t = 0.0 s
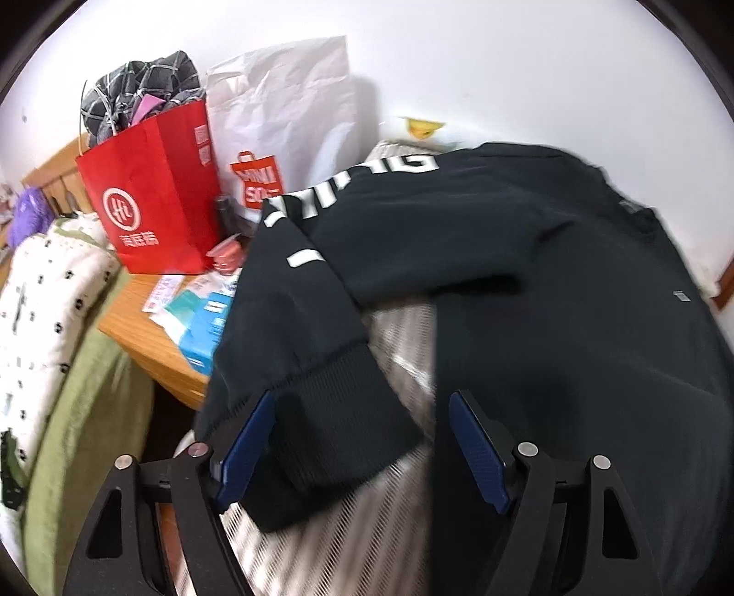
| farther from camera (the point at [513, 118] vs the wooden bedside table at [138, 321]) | wooden bedside table at [138, 321] |
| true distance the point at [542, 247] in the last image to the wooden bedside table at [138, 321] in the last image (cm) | 53.1 |
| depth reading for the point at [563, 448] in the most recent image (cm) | 10.2 |
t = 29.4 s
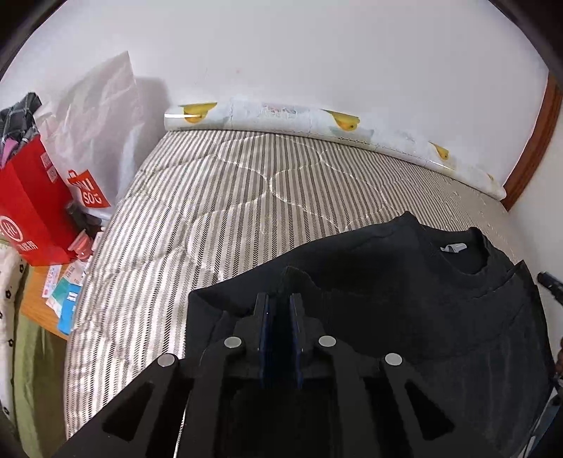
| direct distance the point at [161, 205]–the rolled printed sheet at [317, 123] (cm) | 25.3 |
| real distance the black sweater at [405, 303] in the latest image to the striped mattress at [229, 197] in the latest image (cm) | 19.3 |
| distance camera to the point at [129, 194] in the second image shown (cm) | 20.3 |
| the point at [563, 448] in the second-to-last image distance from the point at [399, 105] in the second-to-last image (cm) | 44.9 |
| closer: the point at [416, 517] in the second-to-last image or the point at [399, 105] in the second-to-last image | point at [416, 517] in the second-to-last image |
